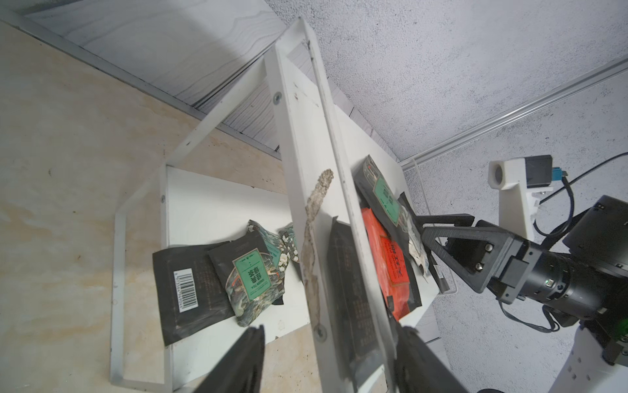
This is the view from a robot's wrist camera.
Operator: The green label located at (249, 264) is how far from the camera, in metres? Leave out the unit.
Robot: 0.260
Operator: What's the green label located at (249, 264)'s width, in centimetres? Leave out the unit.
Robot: 3.1
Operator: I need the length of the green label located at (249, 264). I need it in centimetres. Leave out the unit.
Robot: 4.8
